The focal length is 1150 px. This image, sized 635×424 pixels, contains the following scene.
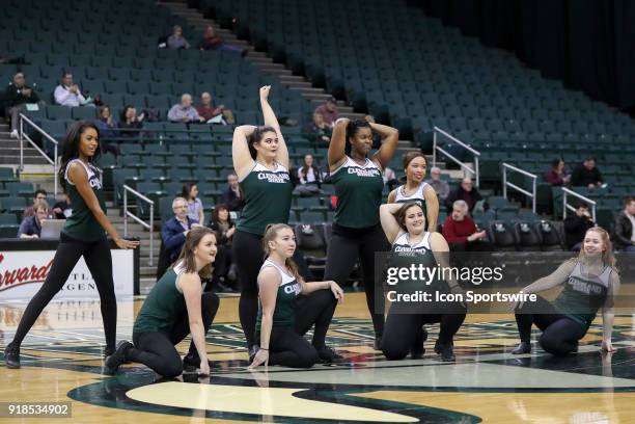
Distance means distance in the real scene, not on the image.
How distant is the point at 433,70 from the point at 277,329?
16.9 m

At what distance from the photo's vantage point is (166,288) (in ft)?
21.2

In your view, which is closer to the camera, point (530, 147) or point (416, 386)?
point (416, 386)

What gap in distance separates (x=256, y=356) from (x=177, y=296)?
1.97ft

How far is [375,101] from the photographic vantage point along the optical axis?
68.3 ft

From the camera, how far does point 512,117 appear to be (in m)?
21.8

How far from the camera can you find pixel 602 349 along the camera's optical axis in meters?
7.53

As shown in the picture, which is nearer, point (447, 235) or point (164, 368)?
point (164, 368)

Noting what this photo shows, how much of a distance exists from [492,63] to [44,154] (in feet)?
38.7

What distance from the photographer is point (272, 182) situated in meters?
6.94

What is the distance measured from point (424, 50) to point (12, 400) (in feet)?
63.8

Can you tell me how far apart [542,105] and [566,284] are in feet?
51.7

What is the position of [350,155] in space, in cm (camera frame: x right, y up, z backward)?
(21, 37, -753)

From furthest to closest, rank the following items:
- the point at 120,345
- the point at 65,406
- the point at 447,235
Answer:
1. the point at 447,235
2. the point at 120,345
3. the point at 65,406

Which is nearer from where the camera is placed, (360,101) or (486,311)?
(486,311)

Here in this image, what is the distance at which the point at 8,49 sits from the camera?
18.7 meters

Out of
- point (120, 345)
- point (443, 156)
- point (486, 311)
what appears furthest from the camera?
point (443, 156)

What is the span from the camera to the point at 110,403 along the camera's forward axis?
17.7 feet

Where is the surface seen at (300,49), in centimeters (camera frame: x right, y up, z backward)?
(-34, 323, -2286)

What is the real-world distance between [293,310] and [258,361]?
0.43 metres

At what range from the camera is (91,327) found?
933 centimetres

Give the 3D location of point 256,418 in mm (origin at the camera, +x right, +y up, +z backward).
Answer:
(-265, -898, -5008)

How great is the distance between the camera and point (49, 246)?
12.5m
